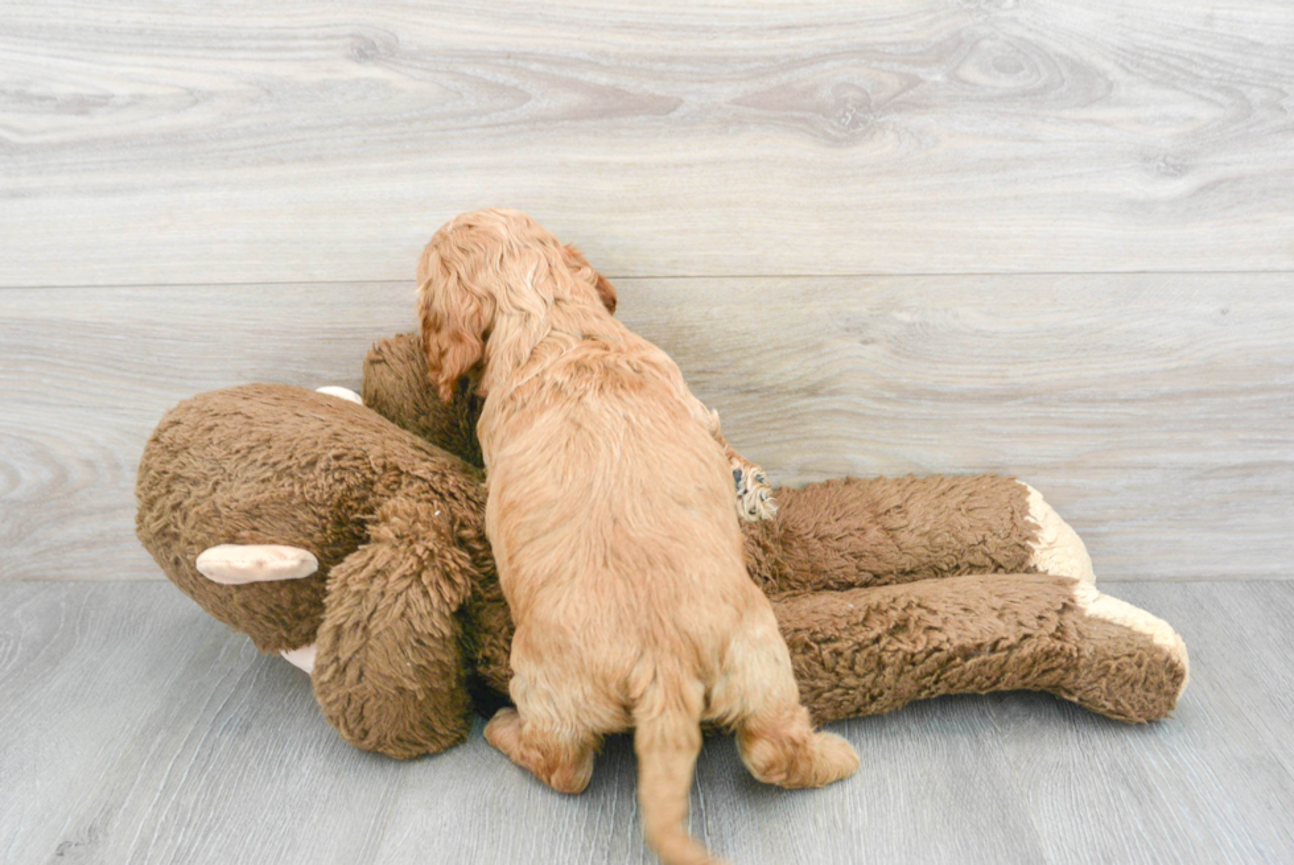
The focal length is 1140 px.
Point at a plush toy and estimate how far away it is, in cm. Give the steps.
Position in the image: (439, 613)
Edges: (137, 518), (1183, 645)
Span in the image = √((1183 − 137)² + (645 − 518)²) = 1054 px
Physical span ≈ 64.0 cm
Distance = focal length × physical span / span in the image = 1140 × 64.0 / 1054 = 69.2 cm
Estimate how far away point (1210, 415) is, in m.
0.814
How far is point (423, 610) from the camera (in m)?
0.661
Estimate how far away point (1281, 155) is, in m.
0.745
